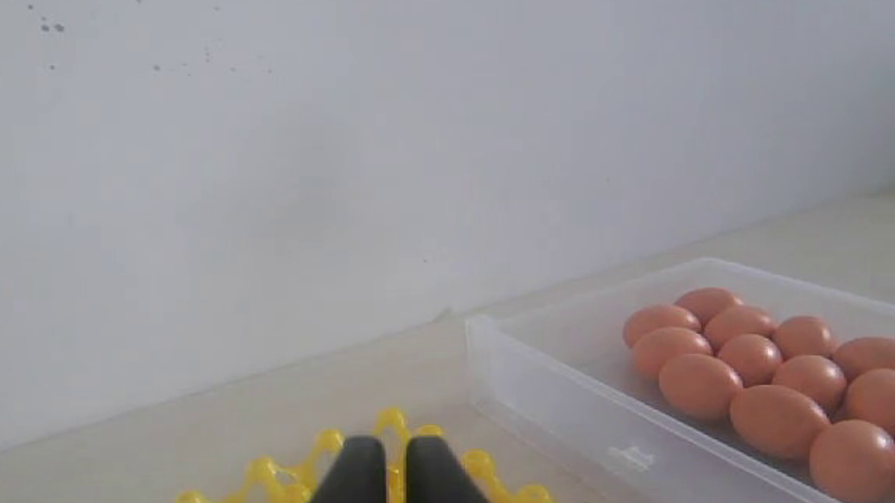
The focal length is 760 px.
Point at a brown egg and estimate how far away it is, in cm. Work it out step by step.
Position in the image: (782, 407)
Edges: (740, 392), (810, 444)
Size in pixels = √((810 − 740)² + (444 − 392)²) = 87 px
Physical size ≈ 3.9 cm
Depth = focal length × physical size / size in pixels = 760 × 3.9 / 87 = 34.1 cm
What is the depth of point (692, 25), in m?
0.659
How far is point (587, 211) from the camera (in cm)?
67.1
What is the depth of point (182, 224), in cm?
48.3
